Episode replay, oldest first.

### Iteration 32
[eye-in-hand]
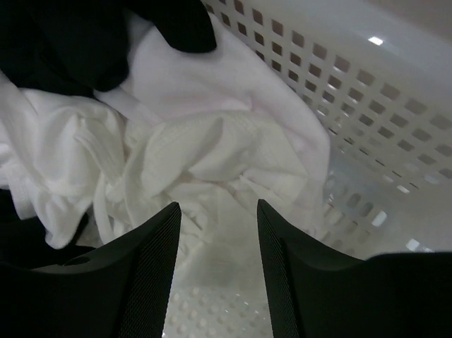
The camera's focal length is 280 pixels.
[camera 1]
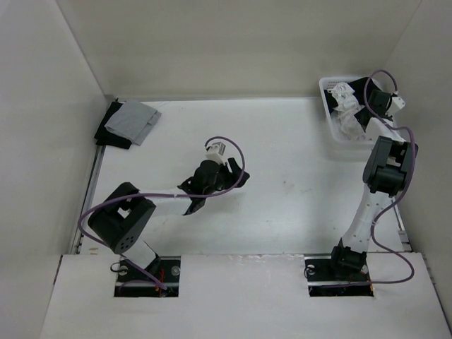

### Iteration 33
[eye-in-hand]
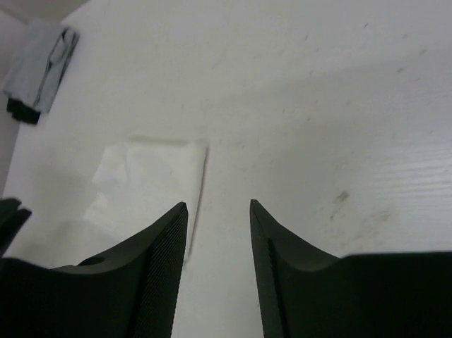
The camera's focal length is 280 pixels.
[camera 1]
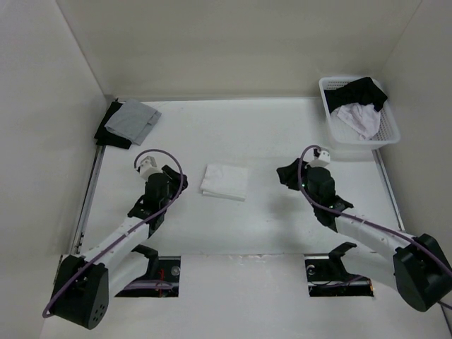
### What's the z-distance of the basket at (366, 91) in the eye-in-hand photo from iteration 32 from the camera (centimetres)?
13.6 cm

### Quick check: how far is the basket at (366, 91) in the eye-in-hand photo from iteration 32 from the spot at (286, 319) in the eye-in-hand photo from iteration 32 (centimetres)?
11.2 cm

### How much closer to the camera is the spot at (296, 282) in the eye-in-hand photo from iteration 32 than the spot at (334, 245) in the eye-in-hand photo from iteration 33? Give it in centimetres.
14.6 cm

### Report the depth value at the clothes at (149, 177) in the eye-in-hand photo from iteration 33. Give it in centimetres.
35.2 cm

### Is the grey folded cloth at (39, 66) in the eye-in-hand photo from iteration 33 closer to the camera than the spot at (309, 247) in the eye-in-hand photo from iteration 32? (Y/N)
N

